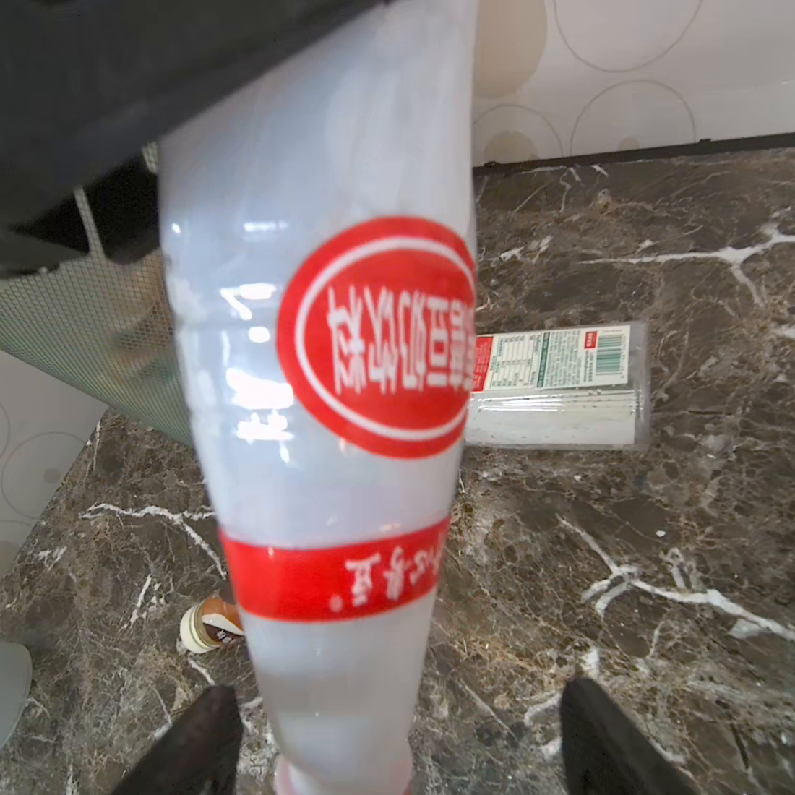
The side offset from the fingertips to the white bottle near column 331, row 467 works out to 0.4 in left.
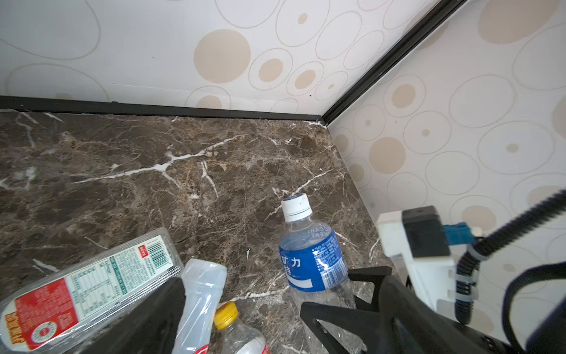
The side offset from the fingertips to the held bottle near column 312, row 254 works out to 1.2 in right.
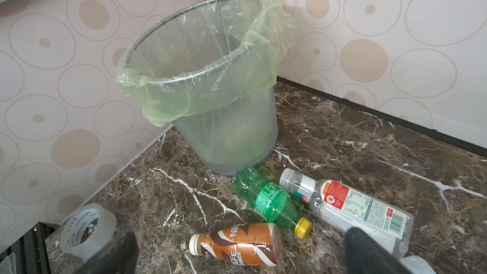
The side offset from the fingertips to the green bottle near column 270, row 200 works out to 2.0 in right.
